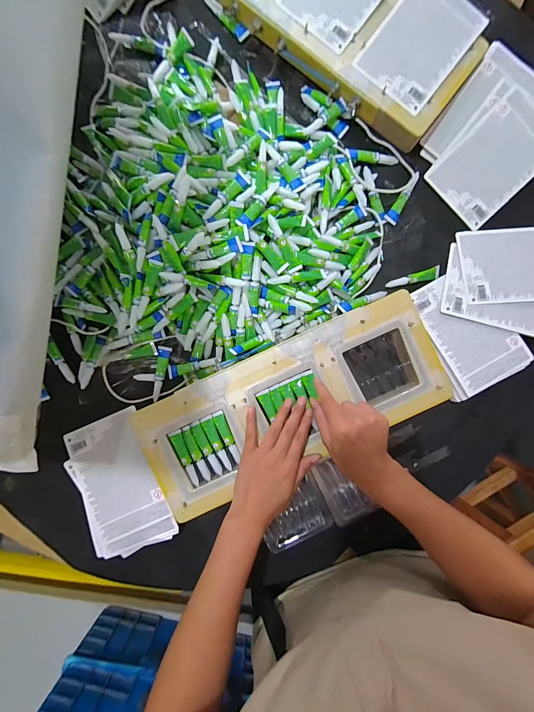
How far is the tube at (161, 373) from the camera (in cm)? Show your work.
Edge pixels: (161, 346), (155, 401)
Actual size ≈ 8.2 cm
Size in the image = √((161 − 155)² + (401 − 346)²) = 55 px
Focal length ≈ 300 px
Distance from the camera = focal length × actual size ÷ size in the image = 300 × 8.2 ÷ 55 = 44.7 cm
